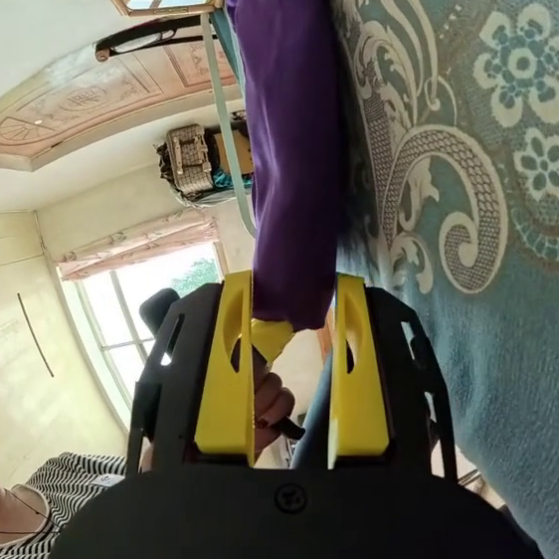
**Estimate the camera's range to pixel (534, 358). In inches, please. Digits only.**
2.6

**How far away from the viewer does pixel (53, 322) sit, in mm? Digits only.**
2809

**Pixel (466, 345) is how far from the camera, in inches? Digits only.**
4.1

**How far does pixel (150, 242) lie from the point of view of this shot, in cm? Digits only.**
293.5

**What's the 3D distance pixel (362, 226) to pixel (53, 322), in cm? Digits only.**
394.1

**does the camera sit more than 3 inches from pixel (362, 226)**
yes

